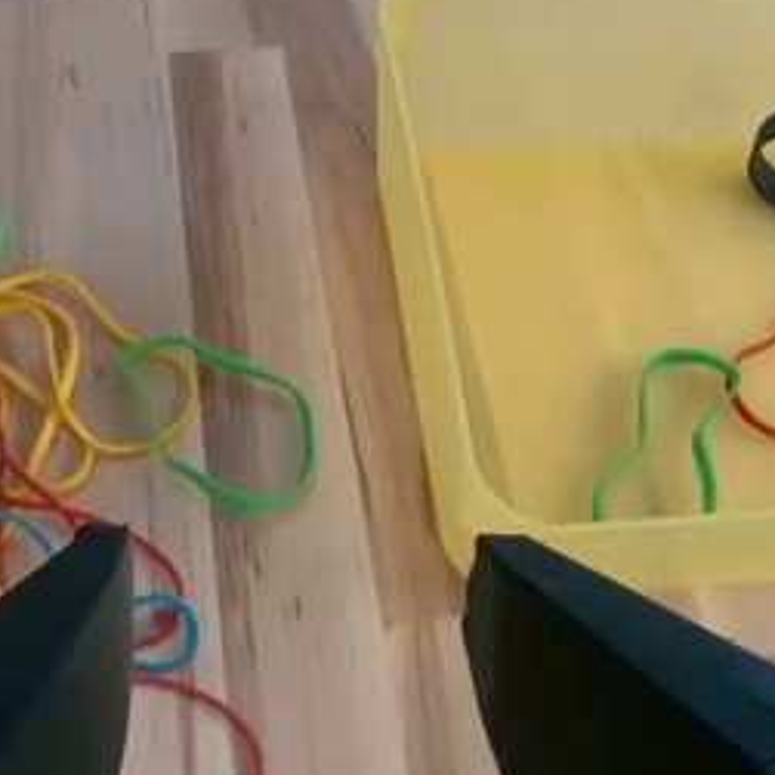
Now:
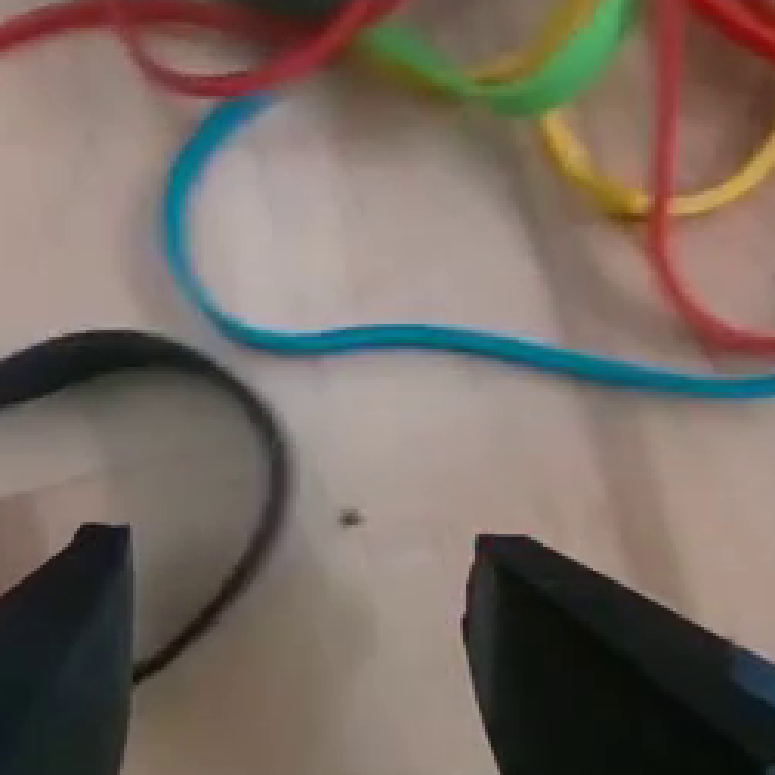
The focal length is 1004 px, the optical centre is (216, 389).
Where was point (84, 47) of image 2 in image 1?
out of view
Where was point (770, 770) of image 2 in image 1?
on the gripper
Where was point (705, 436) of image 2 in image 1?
out of view
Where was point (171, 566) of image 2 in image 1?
out of view
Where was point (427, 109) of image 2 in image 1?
out of view
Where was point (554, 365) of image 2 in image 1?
out of view
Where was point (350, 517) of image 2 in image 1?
out of view
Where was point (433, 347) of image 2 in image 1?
out of view
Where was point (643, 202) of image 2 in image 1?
out of view
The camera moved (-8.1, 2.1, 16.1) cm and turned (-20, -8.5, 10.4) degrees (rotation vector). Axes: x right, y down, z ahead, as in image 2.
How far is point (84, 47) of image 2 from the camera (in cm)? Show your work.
Same point in image 1: out of view, so can't triangulate
Depth by eye ≈ 14.0 cm
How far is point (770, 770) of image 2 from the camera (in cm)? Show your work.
Same point in image 1: it moves with the camera, so can't triangulate
Depth by eye ≈ 5.8 cm
